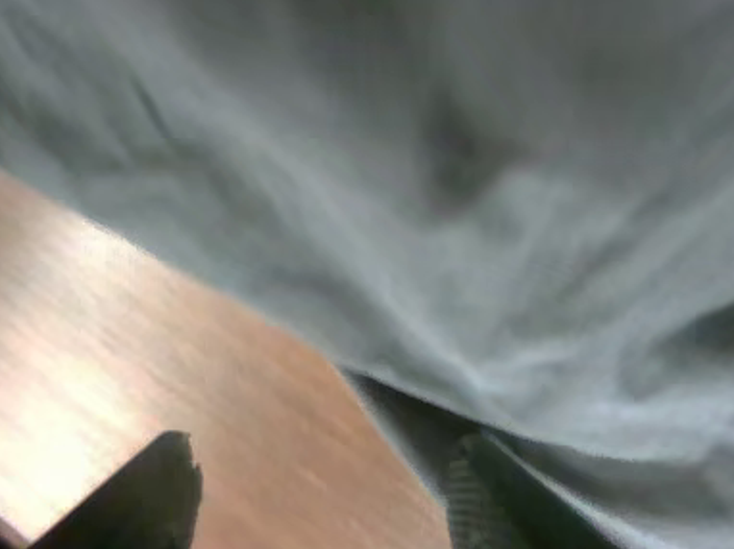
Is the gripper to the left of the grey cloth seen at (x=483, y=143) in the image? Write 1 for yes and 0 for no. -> 1
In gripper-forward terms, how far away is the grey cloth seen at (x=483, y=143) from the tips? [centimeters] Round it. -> 6 centimeters
